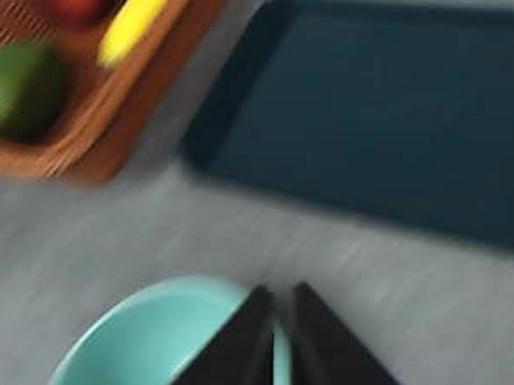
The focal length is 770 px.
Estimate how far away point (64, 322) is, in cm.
45.2
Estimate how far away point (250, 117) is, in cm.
49.6
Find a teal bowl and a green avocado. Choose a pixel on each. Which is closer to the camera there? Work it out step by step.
Teal bowl: at (124, 360), depth ≈ 38.4 cm
Green avocado: at (18, 91), depth ≈ 51.9 cm
Comparison: 38.4 < 51.9
Closer: teal bowl
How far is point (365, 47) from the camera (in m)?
0.50
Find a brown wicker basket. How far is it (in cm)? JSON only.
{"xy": [86, 145], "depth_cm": 45.3}
